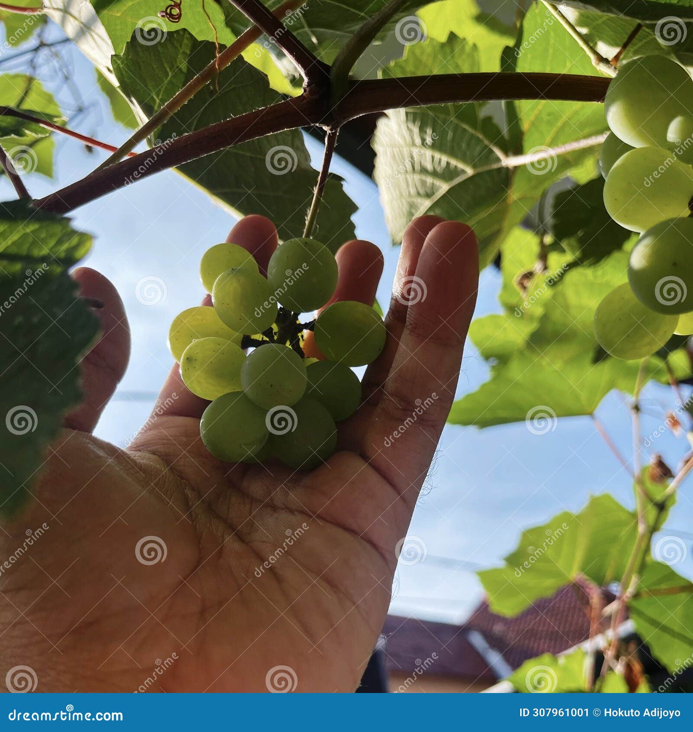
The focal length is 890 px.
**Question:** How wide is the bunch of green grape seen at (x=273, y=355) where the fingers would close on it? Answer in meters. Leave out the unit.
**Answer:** 0.063

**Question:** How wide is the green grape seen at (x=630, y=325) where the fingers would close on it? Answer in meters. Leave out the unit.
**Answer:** 0.020

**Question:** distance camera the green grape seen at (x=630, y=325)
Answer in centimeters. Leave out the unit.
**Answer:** 23.8

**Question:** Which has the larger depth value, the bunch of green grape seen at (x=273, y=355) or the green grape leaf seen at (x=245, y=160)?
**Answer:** green grape leaf

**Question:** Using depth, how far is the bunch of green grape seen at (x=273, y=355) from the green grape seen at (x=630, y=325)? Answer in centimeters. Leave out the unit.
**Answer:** 9.7

